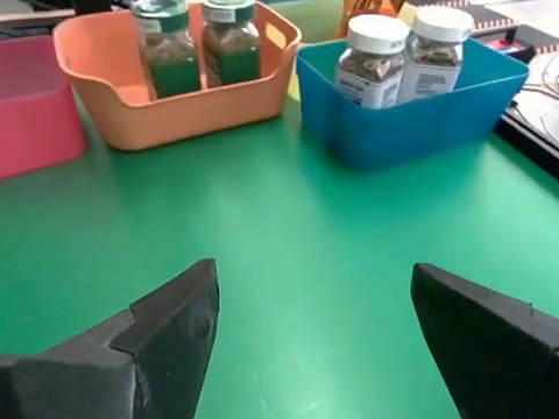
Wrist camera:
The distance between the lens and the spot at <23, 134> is 30 cm.
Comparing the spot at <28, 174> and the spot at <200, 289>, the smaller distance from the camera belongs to the spot at <200, 289>.
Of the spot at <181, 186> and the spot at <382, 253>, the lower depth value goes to the spot at <382, 253>.
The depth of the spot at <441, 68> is 31 cm.
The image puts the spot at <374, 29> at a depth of 27 cm.
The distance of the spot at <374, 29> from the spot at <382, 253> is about 16 cm.
